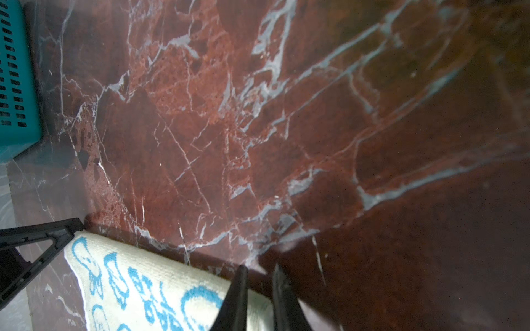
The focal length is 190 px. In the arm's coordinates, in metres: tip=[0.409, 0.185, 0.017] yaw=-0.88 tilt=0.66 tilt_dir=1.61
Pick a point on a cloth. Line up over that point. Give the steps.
Cloth: at (144, 292)
Going straight down, the gripper lands at: (263, 265)
Gap right in the picture ≈ -0.103 m
Gap up in the picture ≈ -0.048 m
Picture right, in the arm's axes = (cos(yaw), sin(yaw)) = (cos(-0.88), sin(-0.88)) = (0.637, -0.771)
Picture up, in the arm's axes = (-sin(yaw), cos(yaw)) = (0.771, 0.637)
Move = gap right · picture right + gap up · picture up = -0.103 · (0.637, -0.771) + (-0.048) · (0.771, 0.637) = (-0.103, 0.049) m
New position = tip + move = (0.409, 0.185) + (-0.103, 0.049) = (0.306, 0.234) m
Length of the move = √((-0.103)² + 0.049²) = 0.114 m
Lined up already (within 0.02 m)? 0.114 ≥ 0.02, so no
